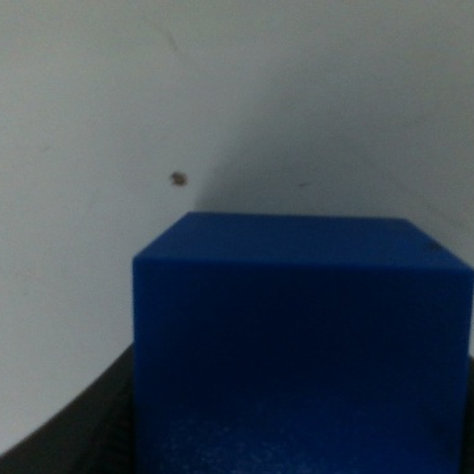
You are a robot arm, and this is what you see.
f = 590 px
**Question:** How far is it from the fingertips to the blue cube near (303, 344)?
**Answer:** About 2.4 cm.

